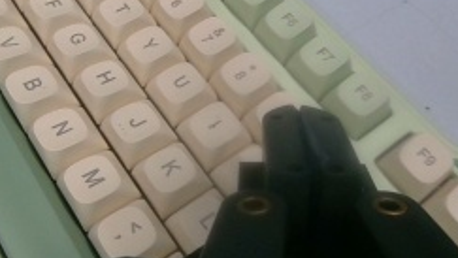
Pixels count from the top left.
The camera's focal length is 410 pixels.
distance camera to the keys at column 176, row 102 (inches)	5
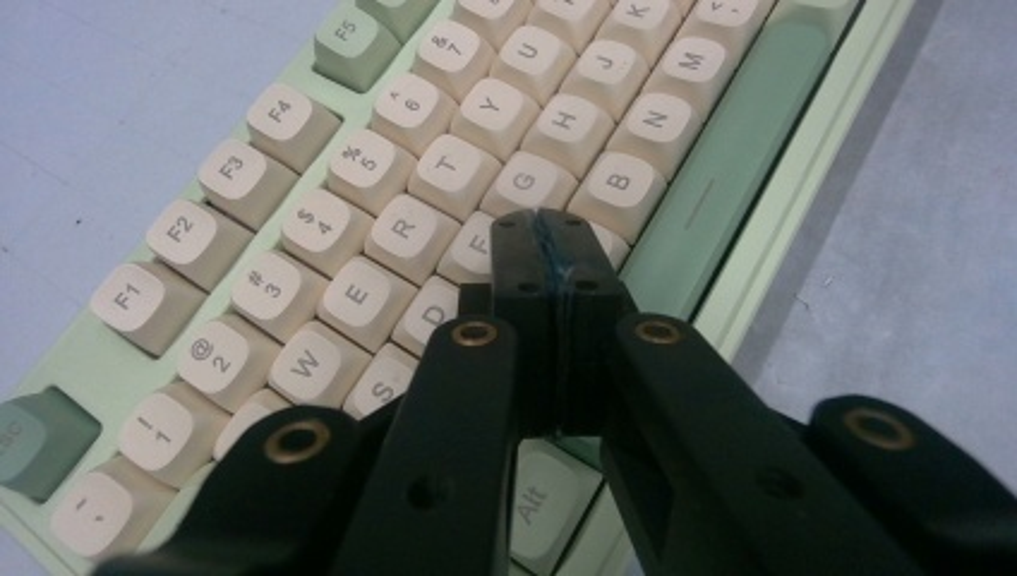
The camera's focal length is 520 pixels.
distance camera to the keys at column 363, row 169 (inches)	5
